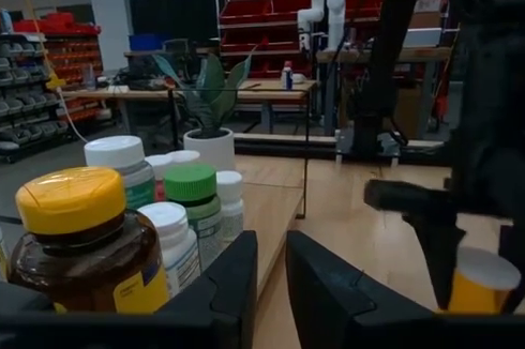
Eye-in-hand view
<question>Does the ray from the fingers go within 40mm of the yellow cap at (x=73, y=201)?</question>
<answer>No.</answer>
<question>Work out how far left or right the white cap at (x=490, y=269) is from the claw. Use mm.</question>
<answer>178mm to the right.</answer>
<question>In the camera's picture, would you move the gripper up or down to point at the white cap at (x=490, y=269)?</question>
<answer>Down.</answer>
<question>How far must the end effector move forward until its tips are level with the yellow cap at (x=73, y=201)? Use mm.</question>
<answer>~41mm.</answer>
